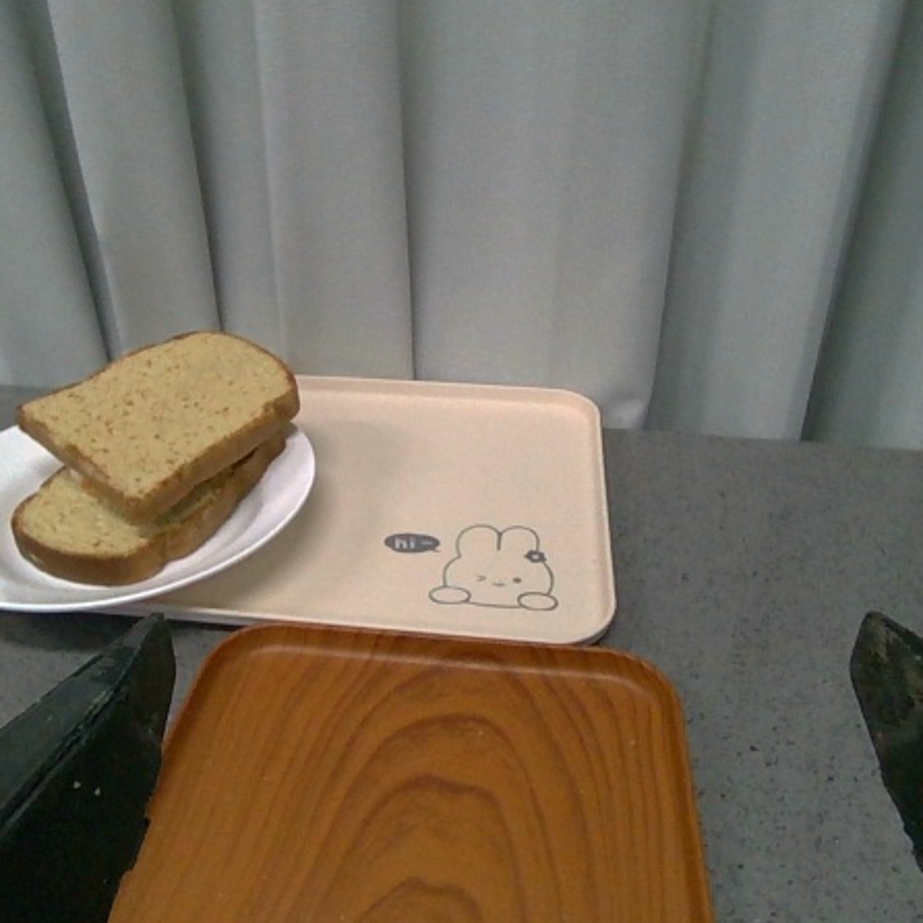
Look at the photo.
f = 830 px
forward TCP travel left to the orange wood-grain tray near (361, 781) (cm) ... 15.9
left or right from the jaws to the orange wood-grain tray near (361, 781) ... left
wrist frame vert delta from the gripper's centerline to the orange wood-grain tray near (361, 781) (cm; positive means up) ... -23.2
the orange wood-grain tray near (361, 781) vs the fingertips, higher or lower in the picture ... lower
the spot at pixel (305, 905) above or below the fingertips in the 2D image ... below
